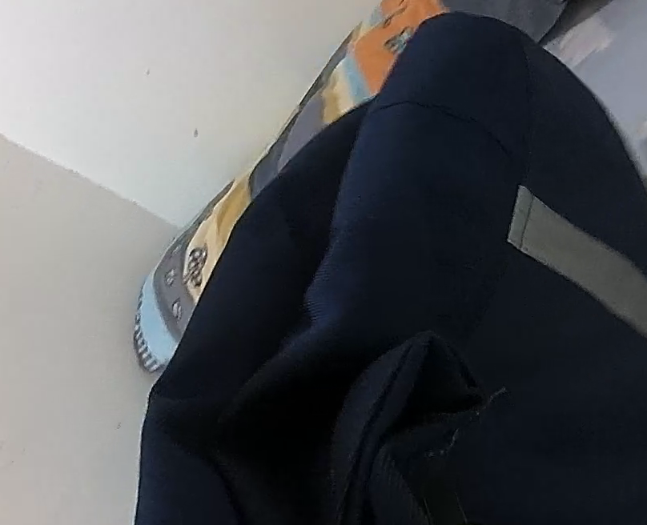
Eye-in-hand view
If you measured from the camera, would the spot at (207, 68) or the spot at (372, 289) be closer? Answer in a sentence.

Between the spot at (207, 68) and the spot at (372, 289), the one more in the foreground is the spot at (372, 289).

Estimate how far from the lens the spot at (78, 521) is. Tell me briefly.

The depth of the spot at (78, 521) is 37.6 inches.

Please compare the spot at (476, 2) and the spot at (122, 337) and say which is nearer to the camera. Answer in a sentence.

Comparing the spot at (476, 2) and the spot at (122, 337), the smaller distance from the camera belongs to the spot at (476, 2).

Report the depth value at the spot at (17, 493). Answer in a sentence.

Relative to the camera, the spot at (17, 493) sits at a depth of 35.7 inches.

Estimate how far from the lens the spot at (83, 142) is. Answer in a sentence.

The range from the camera to the spot at (83, 142) is 51.1 inches.

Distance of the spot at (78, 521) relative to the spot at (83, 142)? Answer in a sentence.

A straight line from the spot at (83, 142) to the spot at (78, 521) would be 40.4 inches long.

